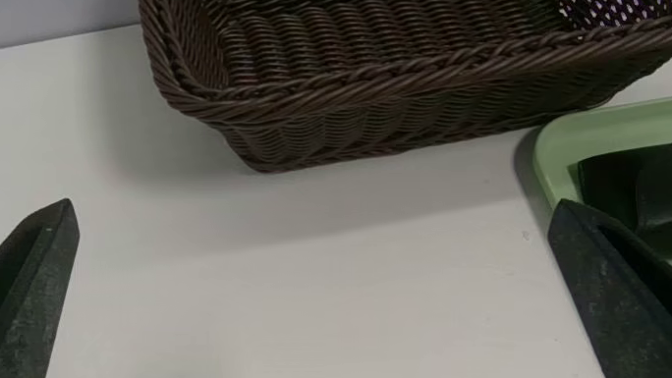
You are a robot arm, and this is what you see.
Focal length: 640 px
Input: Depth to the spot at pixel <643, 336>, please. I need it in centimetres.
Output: Its depth is about 10 cm.
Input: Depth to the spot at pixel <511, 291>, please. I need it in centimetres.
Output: Its depth is about 34 cm.
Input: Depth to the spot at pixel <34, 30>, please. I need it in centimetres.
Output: Its depth is about 45 cm.
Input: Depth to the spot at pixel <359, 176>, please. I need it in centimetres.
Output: Its depth is about 39 cm.
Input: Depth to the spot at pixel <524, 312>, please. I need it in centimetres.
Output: Its depth is about 34 cm.
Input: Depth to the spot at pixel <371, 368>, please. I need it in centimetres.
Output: Its depth is about 32 cm.
